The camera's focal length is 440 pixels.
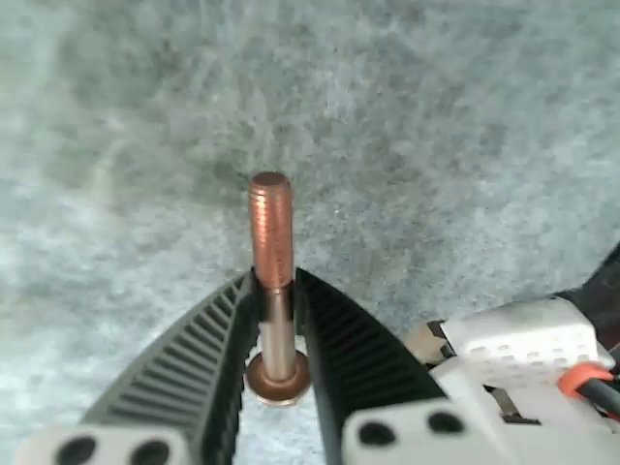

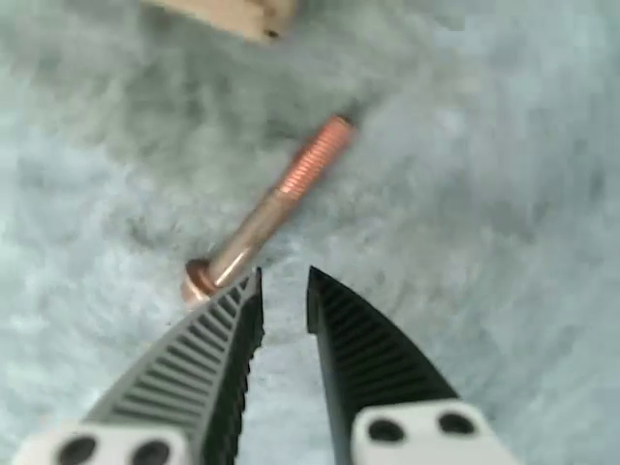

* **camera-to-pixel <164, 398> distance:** 83 millimetres.
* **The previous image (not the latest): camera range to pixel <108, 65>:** 112 millimetres.
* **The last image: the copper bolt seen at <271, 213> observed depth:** 144 millimetres.
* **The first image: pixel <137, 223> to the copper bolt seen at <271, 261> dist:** 48 millimetres.
